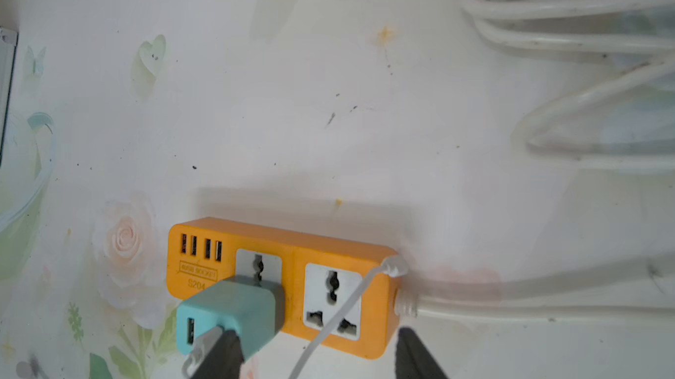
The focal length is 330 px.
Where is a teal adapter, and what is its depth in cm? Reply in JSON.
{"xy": [241, 305], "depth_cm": 16.8}
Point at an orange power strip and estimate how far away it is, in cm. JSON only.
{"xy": [205, 241], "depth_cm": 22.5}
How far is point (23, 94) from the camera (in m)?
0.390
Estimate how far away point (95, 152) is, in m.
0.329
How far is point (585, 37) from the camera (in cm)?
14.7
